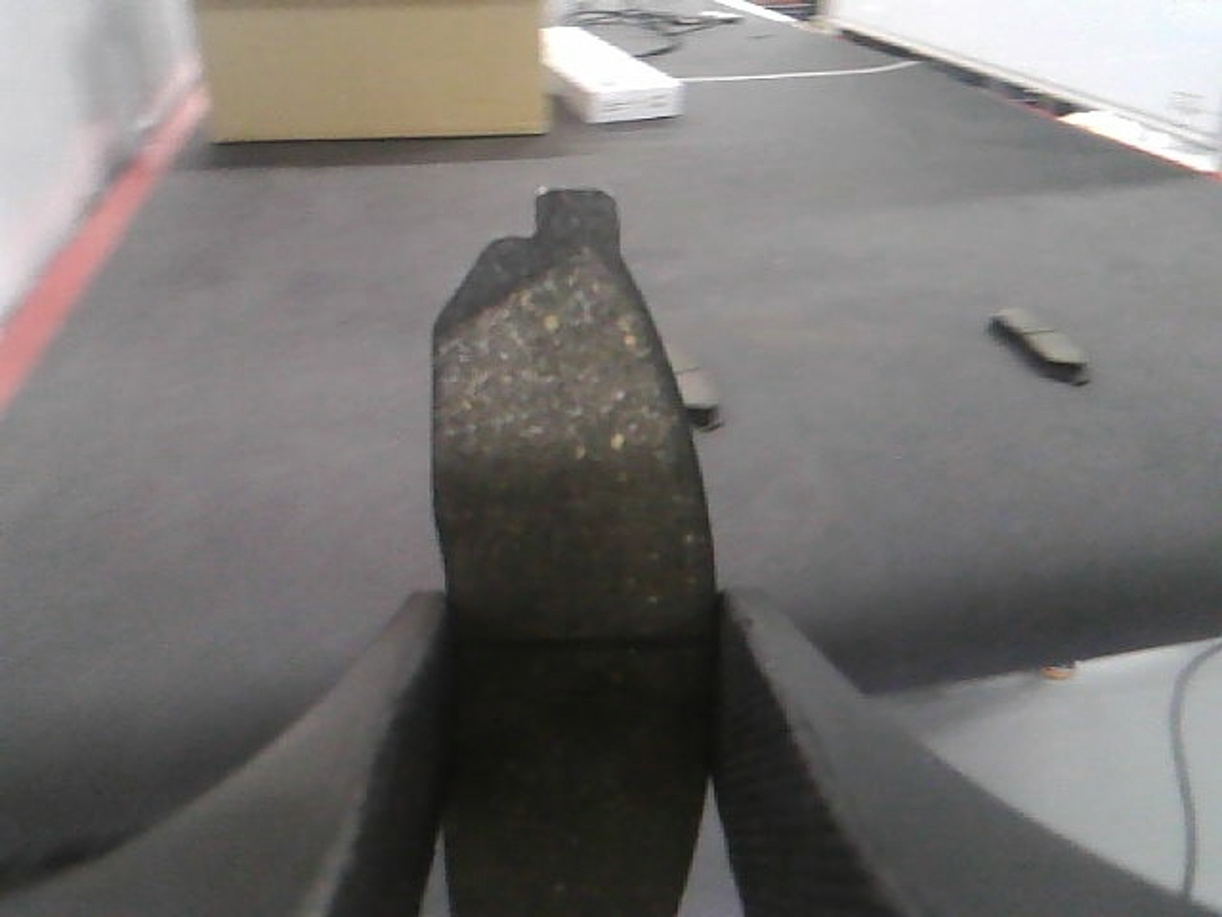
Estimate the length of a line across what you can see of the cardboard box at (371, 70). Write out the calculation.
Physical size ≈ 43.9 cm
Opposite edges: (205, 70), (543, 70)
Size in pixels = 543 − 205 = 338 px
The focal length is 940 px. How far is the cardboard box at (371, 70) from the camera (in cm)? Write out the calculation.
Distance = focal length × physical size ÷ size in pixels = 940 × 43.9 ÷ 338 = 122.1 cm
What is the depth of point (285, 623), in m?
0.49
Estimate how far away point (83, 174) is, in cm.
110.0
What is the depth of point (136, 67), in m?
1.37
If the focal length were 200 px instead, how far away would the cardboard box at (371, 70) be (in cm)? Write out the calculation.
Distance = focal length × physical size ÷ size in pixels = 200 × 43.9 ÷ 338 = 26.0 cm
